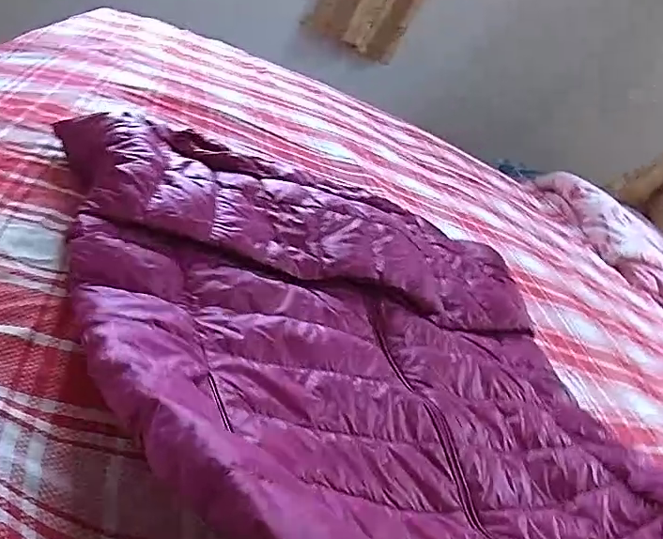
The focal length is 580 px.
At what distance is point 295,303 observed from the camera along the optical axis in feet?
1.291

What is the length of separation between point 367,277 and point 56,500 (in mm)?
307

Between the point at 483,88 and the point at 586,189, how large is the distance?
107.2cm

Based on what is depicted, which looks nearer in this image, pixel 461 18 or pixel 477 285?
pixel 477 285

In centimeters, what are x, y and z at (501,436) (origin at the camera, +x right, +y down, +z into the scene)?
(11.8, 11.2, 37.3)

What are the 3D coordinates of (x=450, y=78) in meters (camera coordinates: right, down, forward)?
(0.518, -0.890, 2.492)

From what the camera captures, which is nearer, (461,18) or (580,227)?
(580,227)

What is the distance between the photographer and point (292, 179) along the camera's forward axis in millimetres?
555

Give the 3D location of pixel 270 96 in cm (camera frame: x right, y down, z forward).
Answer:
(-12.0, -35.4, 112.3)

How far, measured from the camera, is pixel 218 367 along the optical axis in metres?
0.299

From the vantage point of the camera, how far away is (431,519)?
0.909 feet

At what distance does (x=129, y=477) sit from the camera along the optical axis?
0.229 metres

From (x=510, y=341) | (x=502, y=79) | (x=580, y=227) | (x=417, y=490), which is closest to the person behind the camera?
(x=417, y=490)

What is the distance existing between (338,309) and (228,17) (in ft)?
6.930

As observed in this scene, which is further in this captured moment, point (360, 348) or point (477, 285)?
point (477, 285)

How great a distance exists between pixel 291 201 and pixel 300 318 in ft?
0.489

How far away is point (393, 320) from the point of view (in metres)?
0.448

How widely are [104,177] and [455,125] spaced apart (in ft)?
7.888

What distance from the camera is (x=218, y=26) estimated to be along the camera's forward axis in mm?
2193

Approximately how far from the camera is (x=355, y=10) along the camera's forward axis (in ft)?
7.246

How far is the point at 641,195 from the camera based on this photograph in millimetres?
1908

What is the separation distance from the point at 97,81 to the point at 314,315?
0.561 metres

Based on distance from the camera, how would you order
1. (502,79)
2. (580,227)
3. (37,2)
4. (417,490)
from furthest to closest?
(502,79), (37,2), (580,227), (417,490)
